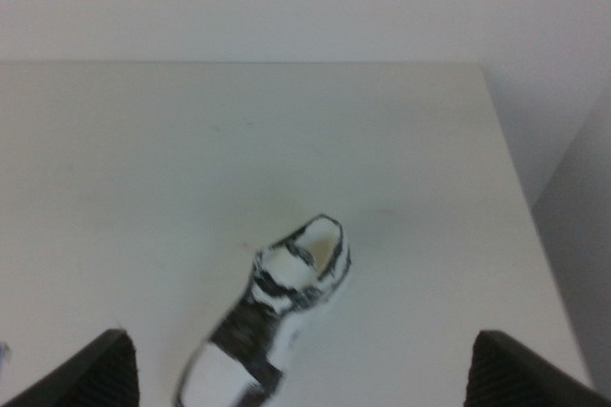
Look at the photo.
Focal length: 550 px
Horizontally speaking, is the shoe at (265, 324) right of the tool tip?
nope
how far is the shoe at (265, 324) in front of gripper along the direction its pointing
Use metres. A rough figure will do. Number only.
0.20
